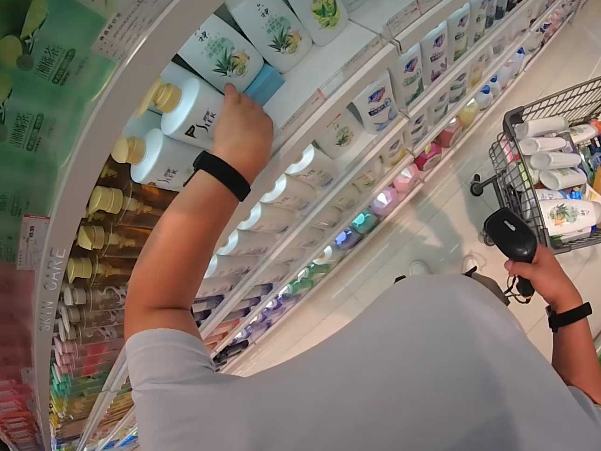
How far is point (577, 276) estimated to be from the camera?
0.915 m

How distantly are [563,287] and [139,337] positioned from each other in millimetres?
546

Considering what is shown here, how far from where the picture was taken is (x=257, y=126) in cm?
34.8

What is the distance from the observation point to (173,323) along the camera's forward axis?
27.5 centimetres

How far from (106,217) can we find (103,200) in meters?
0.083

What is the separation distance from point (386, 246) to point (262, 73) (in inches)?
45.09

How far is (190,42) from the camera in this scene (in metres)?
0.311

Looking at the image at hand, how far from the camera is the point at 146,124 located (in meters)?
0.342

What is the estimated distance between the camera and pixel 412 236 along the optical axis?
1.288 metres

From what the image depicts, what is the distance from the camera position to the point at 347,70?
39.8 centimetres

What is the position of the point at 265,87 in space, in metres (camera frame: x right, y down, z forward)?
(-0.063, -0.232, 0.444)

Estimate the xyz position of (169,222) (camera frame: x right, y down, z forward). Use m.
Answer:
(-0.141, -0.003, 0.284)

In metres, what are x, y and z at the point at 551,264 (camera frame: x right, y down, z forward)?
(0.377, 0.062, 0.307)

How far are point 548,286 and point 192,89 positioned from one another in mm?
566

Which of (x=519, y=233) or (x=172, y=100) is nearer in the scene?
(x=172, y=100)

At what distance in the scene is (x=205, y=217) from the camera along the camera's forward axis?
29.0cm

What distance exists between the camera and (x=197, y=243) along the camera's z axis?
0.289 meters

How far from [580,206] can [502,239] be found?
366 mm

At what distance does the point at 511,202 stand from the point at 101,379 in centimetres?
130.2
